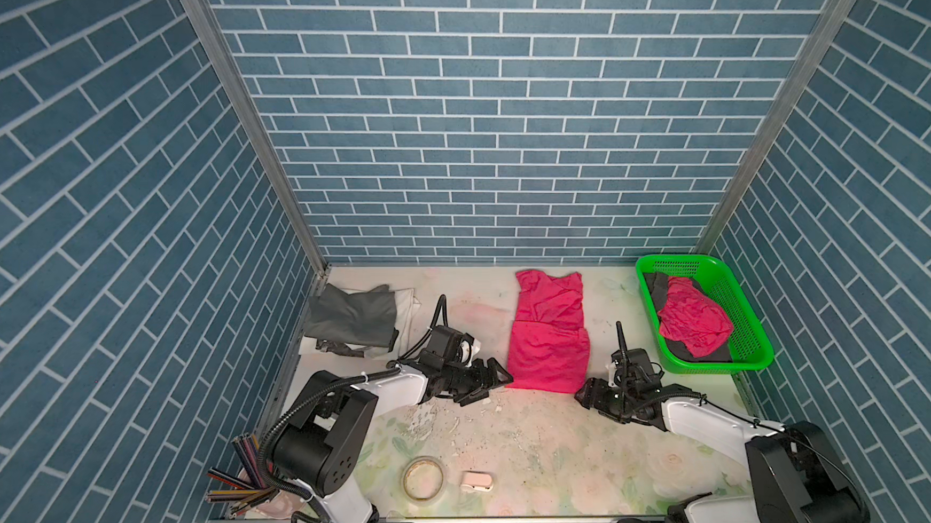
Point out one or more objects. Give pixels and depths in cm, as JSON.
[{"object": "green plastic basket", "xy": [753, 349], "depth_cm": 97.5}, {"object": "tape roll", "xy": [423, 479], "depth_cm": 83.4}, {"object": "pink eraser block", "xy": [479, 480], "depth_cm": 80.3}]
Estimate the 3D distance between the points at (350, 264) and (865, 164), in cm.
127.5
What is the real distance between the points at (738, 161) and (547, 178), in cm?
48.8
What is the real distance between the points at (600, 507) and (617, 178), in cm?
79.1
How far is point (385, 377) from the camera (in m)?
0.58
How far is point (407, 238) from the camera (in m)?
1.18
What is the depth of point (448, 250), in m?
1.23
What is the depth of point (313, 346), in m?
1.02
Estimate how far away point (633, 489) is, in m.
0.82
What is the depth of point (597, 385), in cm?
82.8
